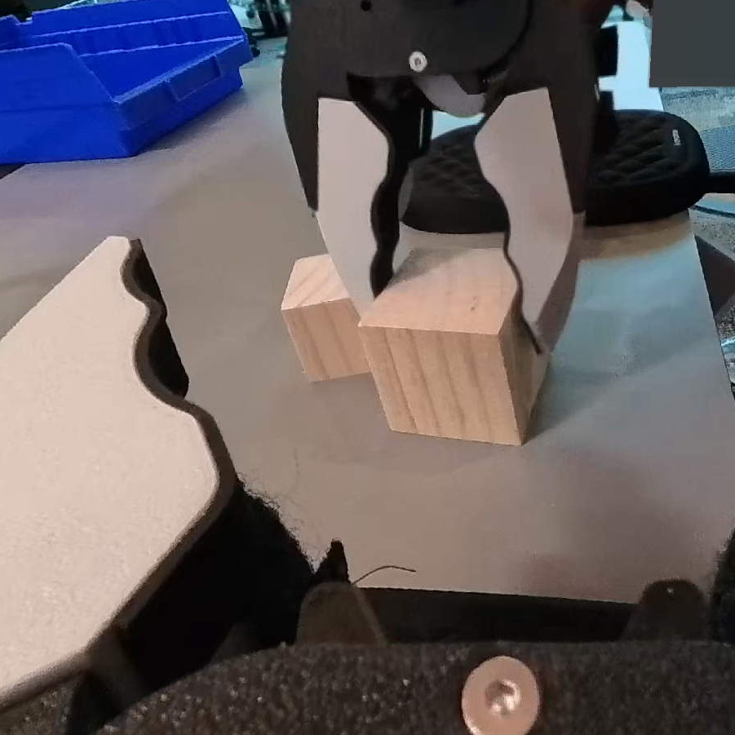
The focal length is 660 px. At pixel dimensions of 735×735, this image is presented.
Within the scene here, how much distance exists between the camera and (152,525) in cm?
7.7

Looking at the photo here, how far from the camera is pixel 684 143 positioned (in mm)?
332

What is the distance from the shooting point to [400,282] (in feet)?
0.790

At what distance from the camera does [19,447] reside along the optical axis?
0.292ft

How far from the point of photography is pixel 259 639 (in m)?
0.196

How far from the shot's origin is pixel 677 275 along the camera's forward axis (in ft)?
0.908

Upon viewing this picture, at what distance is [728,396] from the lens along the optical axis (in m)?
0.220

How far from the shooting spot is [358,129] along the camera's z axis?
210 mm

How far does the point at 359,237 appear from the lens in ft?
0.750

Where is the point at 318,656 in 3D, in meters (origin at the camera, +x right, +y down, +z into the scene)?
(-0.003, 0.022, 0.060)
